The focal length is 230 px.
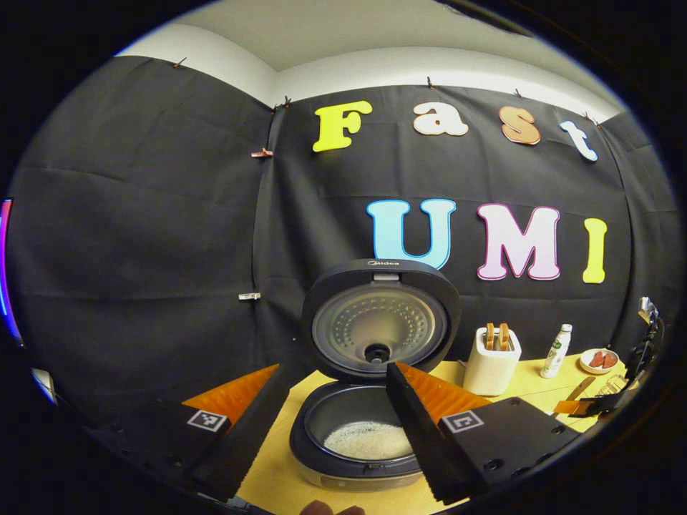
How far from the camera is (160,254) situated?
0.569 metres

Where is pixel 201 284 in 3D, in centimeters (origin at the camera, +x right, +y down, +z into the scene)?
(-52.2, 11.1, 72.0)

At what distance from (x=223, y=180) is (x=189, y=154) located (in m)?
0.206

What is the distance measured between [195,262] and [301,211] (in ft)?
1.608

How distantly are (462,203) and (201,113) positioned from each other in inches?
44.23

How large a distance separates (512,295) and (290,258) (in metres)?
0.915

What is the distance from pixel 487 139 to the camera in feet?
2.241

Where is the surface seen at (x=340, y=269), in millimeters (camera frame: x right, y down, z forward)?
(-4, 17, 296)

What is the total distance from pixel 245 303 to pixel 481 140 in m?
1.282

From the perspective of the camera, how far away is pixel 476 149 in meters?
0.709

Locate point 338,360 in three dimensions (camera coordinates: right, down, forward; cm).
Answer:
(-0.9, 20.7, 36.9)

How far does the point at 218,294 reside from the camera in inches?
31.06

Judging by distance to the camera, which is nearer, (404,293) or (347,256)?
(404,293)

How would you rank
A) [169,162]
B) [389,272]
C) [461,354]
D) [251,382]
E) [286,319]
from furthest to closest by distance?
[286,319], [461,354], [169,162], [389,272], [251,382]

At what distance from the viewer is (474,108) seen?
68.2 cm

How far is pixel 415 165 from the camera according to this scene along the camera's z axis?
31.64 inches

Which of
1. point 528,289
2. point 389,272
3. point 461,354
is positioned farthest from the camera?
point 461,354

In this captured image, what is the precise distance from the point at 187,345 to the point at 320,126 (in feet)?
3.981

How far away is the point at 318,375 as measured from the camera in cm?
64.6

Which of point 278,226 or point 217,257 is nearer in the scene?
point 217,257

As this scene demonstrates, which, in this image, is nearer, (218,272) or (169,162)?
(169,162)

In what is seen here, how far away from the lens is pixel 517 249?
65.6cm

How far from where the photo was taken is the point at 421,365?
0.344 metres
